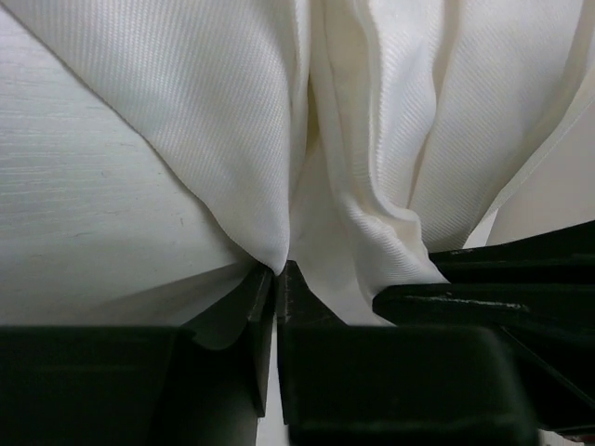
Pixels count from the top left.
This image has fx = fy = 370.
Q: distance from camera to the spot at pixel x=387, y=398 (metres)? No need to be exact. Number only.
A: 0.03
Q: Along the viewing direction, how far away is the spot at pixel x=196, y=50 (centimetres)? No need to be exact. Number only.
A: 8
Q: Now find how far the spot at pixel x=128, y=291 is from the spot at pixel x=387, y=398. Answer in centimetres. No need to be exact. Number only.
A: 9
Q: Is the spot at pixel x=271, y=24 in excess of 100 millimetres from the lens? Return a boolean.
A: false
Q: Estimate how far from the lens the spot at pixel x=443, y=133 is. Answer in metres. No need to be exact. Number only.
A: 0.11
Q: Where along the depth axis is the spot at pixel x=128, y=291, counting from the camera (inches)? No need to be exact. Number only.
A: 4
